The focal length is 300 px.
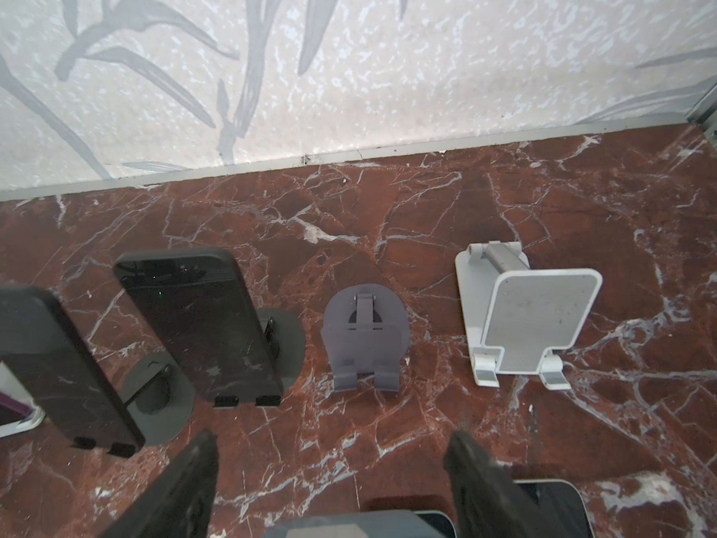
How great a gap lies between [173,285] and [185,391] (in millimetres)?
170

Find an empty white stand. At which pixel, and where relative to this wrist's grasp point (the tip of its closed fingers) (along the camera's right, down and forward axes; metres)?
[533,321], offset (0.136, -0.016, 0.141)

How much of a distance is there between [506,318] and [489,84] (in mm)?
270

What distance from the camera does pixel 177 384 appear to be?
285mm

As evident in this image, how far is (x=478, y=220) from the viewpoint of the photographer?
0.34 meters

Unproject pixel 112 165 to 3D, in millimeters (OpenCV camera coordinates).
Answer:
(-372, -146, 423)

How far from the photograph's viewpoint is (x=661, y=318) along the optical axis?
292mm

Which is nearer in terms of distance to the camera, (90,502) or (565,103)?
(90,502)

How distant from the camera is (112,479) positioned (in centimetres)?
25.3

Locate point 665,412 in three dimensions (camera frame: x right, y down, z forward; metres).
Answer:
(0.236, 0.104, 0.261)

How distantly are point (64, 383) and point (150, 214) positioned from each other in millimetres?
258

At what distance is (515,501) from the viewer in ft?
0.22

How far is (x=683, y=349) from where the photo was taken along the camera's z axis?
0.28 meters

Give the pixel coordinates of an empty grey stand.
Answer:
(363, 335)

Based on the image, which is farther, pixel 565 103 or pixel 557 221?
pixel 565 103

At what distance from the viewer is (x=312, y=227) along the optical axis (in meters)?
0.35

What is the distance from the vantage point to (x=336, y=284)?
32.1cm

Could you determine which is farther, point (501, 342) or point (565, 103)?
point (565, 103)

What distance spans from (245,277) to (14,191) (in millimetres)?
444
